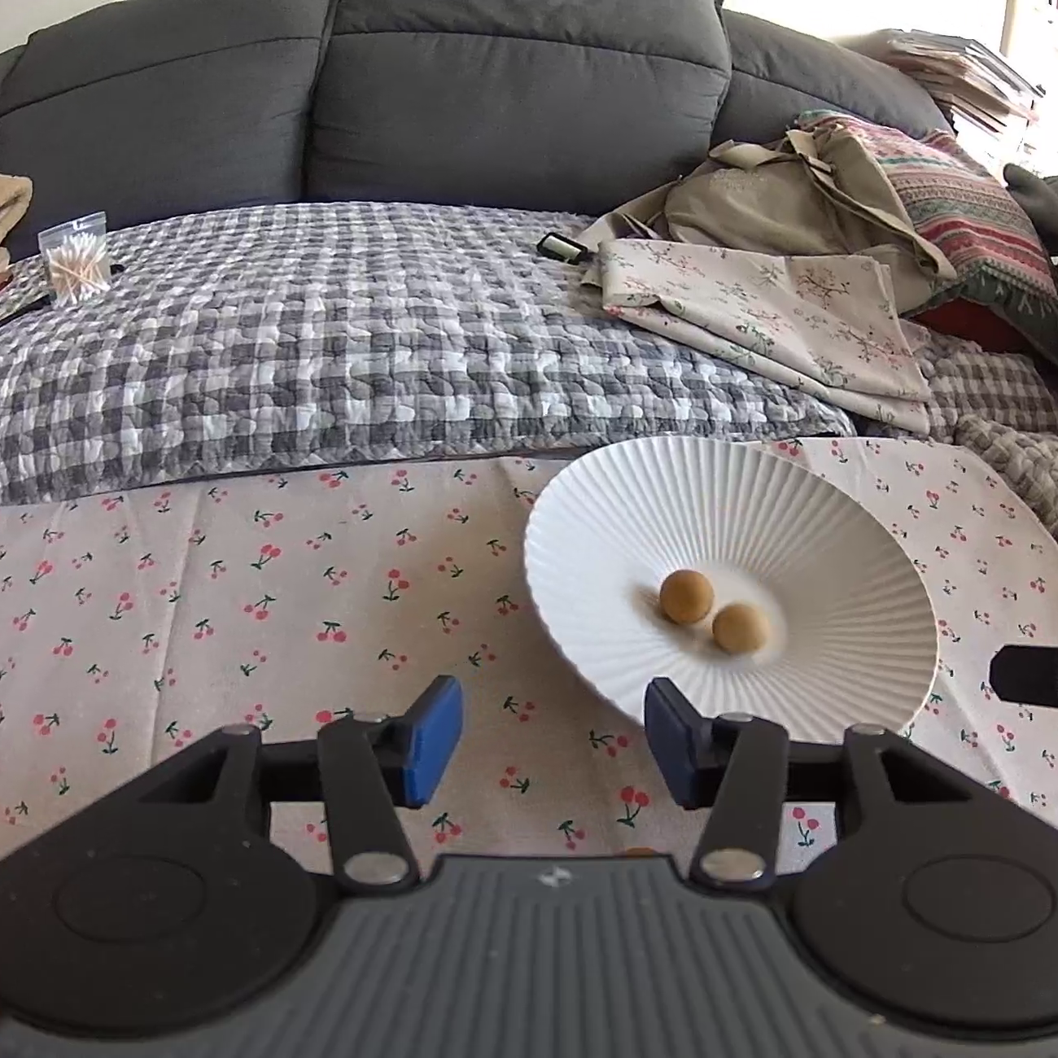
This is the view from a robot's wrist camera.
the pale tan round fruit at pixel (685,592) ↔ the cherry-print cloth at pixel (102,630) distance (mm): 303
the pale tan round fruit at pixel (685,592) measured width (mm): 27
depth to the cherry-print cloth at pixel (102,630) (mm): 250
